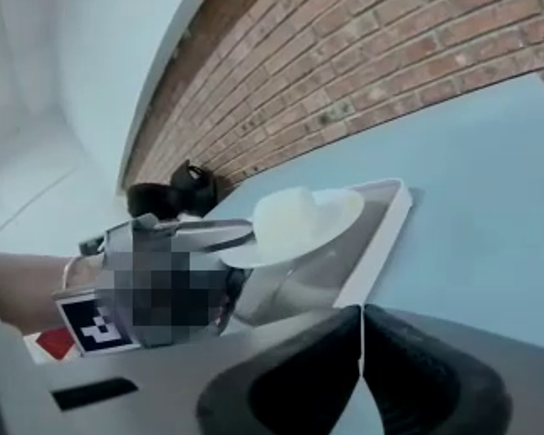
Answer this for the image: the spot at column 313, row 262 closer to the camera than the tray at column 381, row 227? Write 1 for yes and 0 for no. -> 0
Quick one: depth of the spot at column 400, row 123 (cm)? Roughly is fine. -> 55 cm
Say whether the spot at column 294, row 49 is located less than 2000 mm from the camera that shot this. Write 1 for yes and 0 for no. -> 1
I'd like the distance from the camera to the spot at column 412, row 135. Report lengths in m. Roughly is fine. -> 0.44 m
